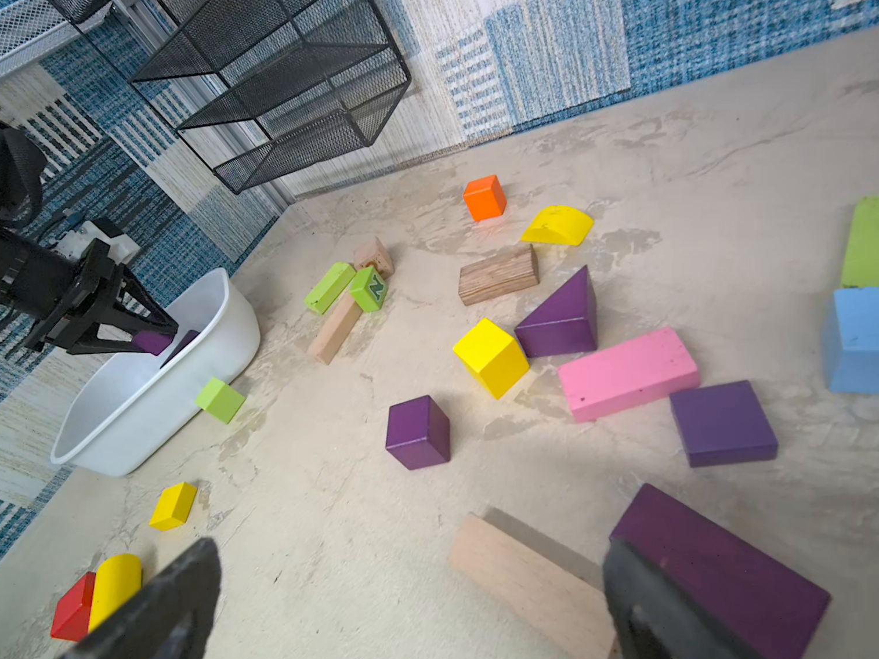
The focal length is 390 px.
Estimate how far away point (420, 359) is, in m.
0.31
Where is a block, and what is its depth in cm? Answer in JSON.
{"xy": [618, 379], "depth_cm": 20.2}
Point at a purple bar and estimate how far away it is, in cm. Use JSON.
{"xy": [769, 605], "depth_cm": 13.0}
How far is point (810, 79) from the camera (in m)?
0.28
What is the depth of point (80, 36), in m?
0.57
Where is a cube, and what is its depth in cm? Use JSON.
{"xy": [417, 439], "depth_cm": 22.6}
